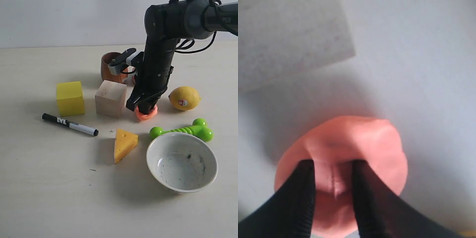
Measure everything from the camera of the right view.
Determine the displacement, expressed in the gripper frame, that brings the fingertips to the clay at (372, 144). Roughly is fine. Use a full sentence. In gripper coordinates, the offset from the fingertips to the clay at (372, 144) is 17 mm right, 19 mm up and 0 mm forward.
